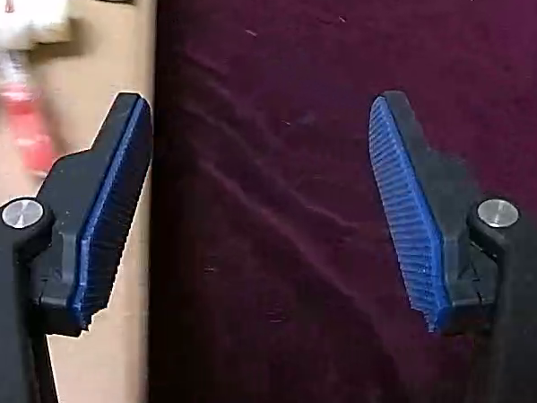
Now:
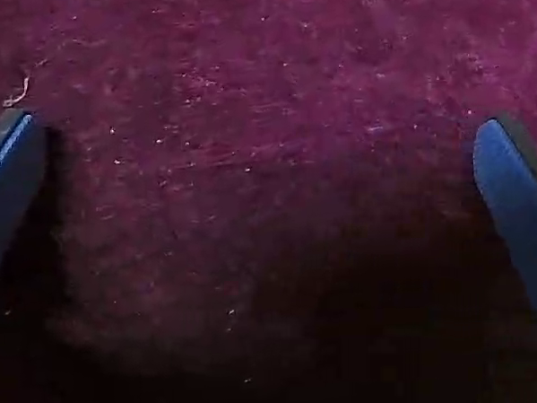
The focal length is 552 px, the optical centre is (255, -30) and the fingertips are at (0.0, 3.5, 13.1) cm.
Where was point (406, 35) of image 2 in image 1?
[485, 111]
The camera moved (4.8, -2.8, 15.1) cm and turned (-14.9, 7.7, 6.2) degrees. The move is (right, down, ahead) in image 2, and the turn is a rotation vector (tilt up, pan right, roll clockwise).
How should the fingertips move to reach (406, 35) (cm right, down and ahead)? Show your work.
In image 1: (485, 111)
Lens distortion: too large to triangulate
Estimated depth: about 14.8 cm
Right of the camera: about 4.2 cm
Down from the camera: about 1.8 cm
Offset = (right, down, depth) - fingertips = (4.2, 1.8, 14.8) - (0.0, 3.5, 13.1) = (4.2, -1.7, 1.7) cm
Would the fingertips close on that exact spot? no
